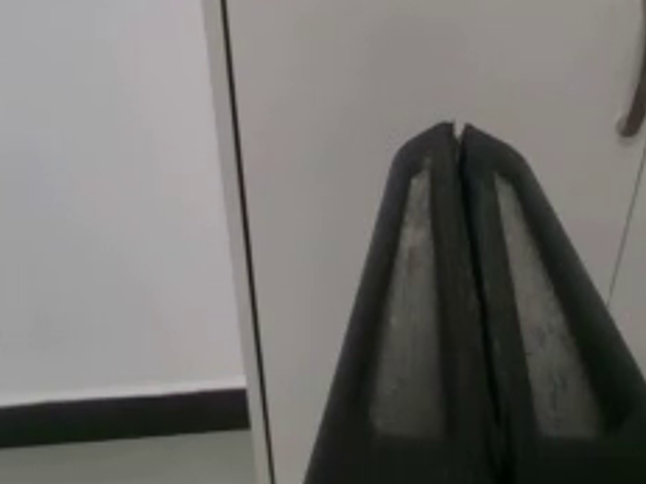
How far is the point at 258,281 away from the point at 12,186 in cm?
42.3

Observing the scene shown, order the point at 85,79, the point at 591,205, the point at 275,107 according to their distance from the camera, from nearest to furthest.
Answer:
the point at 275,107 < the point at 591,205 < the point at 85,79

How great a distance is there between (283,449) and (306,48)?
0.368 meters

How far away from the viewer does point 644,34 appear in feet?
1.699

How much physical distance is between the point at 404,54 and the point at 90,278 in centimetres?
61.0

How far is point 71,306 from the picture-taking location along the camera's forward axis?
1.042 meters

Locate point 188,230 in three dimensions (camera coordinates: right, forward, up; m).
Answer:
(-0.142, 0.982, 0.014)

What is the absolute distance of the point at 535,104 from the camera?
0.543 meters

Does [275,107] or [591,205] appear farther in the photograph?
[591,205]

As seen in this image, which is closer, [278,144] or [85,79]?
[278,144]

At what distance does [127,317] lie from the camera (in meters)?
1.063

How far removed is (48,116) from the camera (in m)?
0.872

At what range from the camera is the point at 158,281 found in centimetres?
102.7

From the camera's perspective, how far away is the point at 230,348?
1111 mm

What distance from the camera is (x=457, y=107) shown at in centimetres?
53.7

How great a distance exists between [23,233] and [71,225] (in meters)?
0.050

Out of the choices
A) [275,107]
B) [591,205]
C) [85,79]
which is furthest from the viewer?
[85,79]

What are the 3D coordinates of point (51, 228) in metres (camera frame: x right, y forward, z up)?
(-0.280, 0.965, 0.016)

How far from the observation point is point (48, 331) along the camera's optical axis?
106.6cm

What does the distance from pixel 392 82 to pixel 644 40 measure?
0.495ft

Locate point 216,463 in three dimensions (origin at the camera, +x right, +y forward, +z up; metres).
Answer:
(-0.131, 1.162, -0.273)

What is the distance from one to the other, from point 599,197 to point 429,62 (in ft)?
0.559
